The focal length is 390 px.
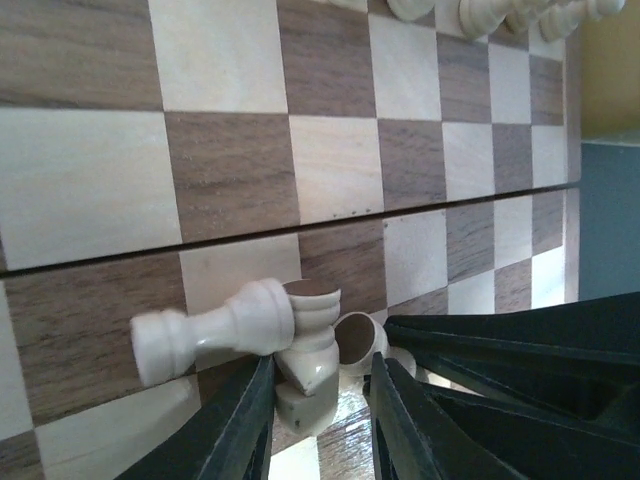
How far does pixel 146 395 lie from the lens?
8.4cm

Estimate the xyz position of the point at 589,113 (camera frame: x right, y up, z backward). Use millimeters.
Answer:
(151, 73, -219)

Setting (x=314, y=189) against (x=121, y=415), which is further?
(x=314, y=189)

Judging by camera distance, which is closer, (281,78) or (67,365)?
(67,365)

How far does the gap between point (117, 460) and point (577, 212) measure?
221mm

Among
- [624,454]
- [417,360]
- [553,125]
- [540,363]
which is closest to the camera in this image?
[624,454]

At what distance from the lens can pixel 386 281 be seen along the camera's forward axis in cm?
12.3

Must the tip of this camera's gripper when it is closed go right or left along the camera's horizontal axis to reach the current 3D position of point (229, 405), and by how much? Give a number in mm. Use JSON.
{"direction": "left", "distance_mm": 16}

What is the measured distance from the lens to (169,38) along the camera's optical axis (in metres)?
0.08

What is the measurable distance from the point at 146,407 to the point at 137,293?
0.082 ft

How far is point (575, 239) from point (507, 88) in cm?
9.6

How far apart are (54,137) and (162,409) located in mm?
60

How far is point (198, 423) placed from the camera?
0.200ft

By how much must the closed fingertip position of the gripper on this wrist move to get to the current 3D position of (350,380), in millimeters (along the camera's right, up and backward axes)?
(8, -8, -22)

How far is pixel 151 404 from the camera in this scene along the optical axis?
84mm

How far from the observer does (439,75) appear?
0.13m

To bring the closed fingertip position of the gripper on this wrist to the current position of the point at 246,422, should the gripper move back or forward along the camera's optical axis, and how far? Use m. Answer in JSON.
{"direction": "back", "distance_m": 0.028}

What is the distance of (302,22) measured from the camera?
0.329 ft

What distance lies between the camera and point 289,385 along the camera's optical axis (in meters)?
0.09

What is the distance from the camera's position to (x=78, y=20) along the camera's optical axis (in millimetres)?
72

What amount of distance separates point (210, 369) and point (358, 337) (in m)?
0.04

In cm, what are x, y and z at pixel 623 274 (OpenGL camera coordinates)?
(24.9, -2.6, -32.0)

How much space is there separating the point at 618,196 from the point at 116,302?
35.7 cm

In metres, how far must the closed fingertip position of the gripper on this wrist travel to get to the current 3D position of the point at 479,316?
0.04

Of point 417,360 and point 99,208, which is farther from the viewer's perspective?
point 417,360

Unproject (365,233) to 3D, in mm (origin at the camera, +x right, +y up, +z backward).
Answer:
(13, 3, -117)

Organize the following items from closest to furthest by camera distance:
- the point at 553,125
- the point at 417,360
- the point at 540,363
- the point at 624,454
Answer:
the point at 624,454
the point at 540,363
the point at 417,360
the point at 553,125
